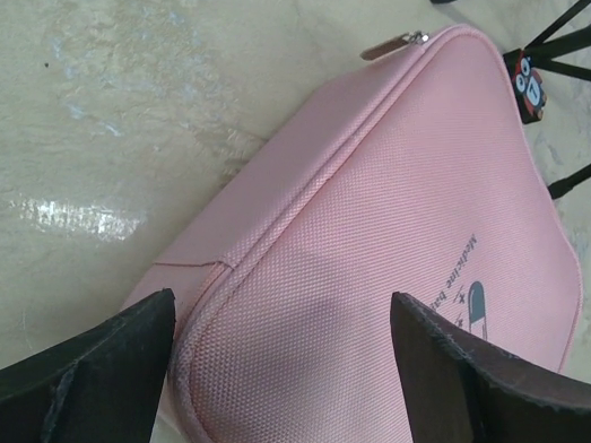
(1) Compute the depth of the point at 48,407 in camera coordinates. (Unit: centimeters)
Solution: 7.4
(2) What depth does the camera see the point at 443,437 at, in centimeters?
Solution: 9.2
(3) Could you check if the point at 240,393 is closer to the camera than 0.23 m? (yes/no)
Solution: Yes
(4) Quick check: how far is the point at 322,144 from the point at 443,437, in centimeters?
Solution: 11.9
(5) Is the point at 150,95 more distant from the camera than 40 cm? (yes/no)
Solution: No
